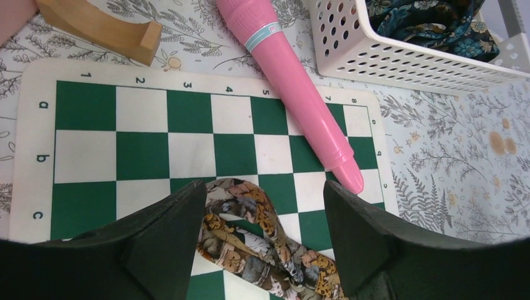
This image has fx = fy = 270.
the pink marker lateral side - left
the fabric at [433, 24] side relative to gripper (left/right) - right
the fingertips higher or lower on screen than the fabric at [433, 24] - lower
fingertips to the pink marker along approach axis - 6 inches
